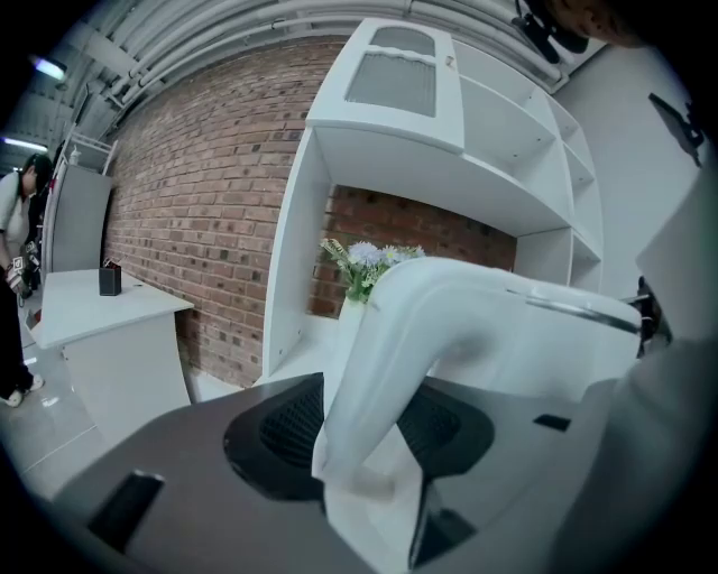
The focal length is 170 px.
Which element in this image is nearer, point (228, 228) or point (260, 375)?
point (228, 228)

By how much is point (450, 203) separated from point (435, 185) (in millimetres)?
107

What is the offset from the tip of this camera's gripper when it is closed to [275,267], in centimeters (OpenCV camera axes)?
(-15.5, -9.0, 16.9)

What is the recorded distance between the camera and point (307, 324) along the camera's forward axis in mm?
528

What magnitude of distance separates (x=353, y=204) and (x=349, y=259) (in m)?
0.337

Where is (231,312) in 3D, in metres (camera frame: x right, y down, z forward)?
(-0.536, 0.102, 0.612)

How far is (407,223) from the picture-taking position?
57.2 centimetres

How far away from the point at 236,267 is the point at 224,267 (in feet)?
0.200

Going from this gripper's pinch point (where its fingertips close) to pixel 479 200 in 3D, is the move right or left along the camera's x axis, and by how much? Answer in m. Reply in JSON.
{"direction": "right", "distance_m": 0.326}

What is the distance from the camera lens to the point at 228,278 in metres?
0.598

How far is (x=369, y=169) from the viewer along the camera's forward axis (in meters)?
0.384

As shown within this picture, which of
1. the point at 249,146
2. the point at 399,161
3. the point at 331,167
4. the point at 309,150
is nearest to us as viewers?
the point at 309,150

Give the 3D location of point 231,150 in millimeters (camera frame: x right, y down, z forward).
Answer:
(-584, -632, 537)

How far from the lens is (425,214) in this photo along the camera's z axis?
1.860 ft

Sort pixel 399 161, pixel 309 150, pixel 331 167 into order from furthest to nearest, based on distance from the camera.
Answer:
pixel 331 167 → pixel 399 161 → pixel 309 150

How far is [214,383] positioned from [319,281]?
30.36 inches

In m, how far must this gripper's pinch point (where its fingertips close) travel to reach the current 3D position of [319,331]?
0.447

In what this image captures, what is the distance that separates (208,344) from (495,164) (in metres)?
1.484

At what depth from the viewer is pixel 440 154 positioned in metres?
0.265

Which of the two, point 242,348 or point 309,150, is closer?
point 309,150

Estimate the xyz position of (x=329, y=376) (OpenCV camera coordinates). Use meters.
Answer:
(-0.071, 0.210, 0.373)

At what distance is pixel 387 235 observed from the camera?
57.9 centimetres

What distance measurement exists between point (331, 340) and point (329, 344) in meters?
0.016

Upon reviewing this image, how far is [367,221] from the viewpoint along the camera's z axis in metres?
0.574

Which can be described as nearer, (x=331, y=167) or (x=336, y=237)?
(x=331, y=167)

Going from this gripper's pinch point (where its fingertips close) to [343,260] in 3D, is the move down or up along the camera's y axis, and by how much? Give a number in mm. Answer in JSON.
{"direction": "up", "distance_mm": 112}

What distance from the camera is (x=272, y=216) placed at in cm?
57.3
